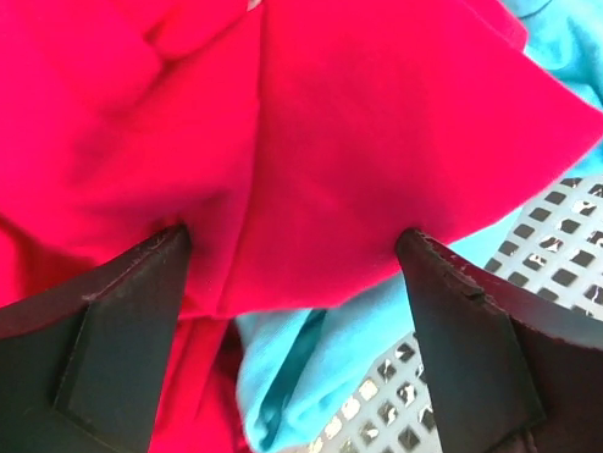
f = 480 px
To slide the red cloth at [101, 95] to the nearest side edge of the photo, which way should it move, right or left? left
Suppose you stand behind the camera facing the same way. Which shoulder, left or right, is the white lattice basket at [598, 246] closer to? right
